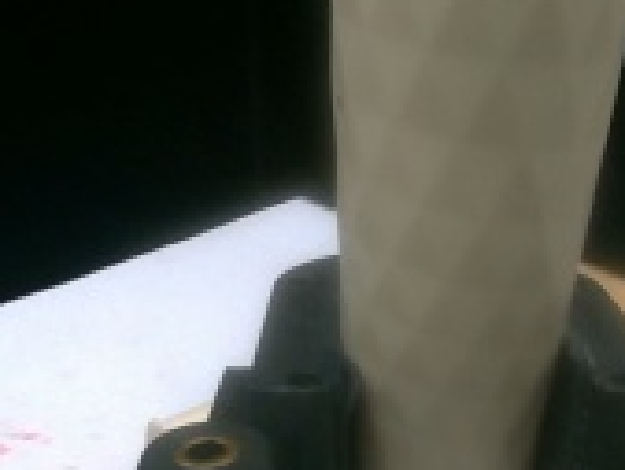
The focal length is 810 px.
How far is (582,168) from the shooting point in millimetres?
69

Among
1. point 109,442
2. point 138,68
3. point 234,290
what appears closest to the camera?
point 109,442

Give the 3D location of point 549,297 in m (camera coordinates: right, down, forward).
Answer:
(0.022, 0.006, 0.075)

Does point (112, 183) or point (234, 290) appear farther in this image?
point (112, 183)

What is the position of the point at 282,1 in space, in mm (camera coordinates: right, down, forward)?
(-49, -410, 1468)

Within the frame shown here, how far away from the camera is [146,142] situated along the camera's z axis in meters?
1.37

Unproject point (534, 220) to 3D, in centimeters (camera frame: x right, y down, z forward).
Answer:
(1.9, -0.1, 6.9)

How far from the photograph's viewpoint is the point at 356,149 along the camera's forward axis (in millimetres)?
71

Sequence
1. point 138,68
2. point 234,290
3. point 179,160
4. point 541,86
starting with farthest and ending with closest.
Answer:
point 179,160 → point 138,68 → point 234,290 → point 541,86

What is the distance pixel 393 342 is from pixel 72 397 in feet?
1.16

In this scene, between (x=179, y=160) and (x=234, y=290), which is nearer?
(x=234, y=290)

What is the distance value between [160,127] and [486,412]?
52.81 inches

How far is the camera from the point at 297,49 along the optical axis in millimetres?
1526

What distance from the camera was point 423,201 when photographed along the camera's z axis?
2.71 inches

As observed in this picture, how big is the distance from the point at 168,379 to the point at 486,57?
14.57 inches

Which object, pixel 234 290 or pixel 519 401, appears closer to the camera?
pixel 519 401

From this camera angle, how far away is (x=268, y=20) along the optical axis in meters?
1.46

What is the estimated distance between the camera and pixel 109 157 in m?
1.33

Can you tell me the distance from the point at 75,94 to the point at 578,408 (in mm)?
1267

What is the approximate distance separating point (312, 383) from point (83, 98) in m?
1.26

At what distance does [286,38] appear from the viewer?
1503 millimetres

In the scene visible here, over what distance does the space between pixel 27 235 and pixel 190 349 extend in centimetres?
91.5

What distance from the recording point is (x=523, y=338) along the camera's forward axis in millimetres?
75
